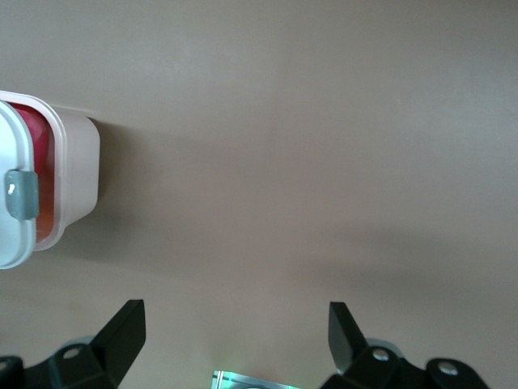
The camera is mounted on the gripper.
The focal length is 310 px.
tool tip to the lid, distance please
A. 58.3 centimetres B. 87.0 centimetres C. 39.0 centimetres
C.
